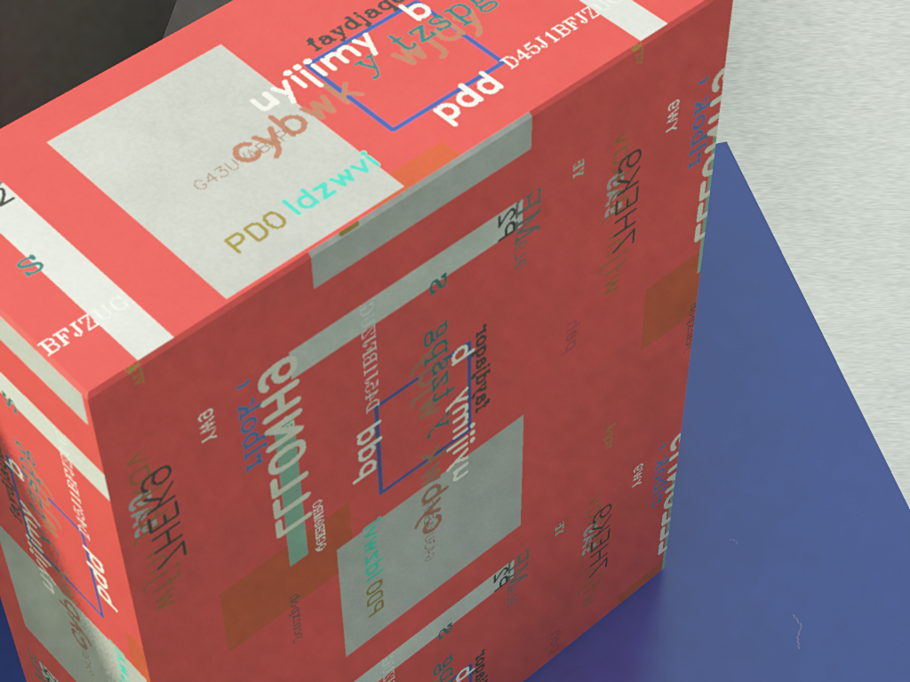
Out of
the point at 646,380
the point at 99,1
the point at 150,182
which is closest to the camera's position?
the point at 150,182

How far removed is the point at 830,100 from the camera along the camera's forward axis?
2.06 metres

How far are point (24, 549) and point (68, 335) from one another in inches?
3.60

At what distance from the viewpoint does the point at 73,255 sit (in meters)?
0.35

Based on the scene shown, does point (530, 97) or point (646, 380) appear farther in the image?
point (646, 380)

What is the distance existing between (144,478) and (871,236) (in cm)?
164.1

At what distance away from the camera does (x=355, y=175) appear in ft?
1.19

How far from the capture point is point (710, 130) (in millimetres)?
424

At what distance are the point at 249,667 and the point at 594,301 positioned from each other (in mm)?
105

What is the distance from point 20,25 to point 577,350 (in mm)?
199

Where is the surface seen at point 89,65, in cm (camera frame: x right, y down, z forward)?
(-11.0, -8.3, 61.2)

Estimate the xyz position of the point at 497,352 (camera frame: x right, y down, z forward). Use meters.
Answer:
(0.009, 0.002, 0.415)

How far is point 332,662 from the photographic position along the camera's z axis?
44.2cm

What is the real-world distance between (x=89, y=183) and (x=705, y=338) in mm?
278

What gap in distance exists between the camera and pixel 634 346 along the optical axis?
1.501 feet

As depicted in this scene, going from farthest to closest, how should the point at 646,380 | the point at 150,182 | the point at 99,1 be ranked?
1. the point at 99,1
2. the point at 646,380
3. the point at 150,182

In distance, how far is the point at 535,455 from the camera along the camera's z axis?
1.489 feet

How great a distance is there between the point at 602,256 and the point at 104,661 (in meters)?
0.13

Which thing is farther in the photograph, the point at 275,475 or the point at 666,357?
the point at 666,357

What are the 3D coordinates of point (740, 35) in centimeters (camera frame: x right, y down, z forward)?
(29.8, -31.9, 212.2)

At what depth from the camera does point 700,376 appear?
0.59 m

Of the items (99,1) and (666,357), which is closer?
(666,357)

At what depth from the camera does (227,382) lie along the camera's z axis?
13.95 inches
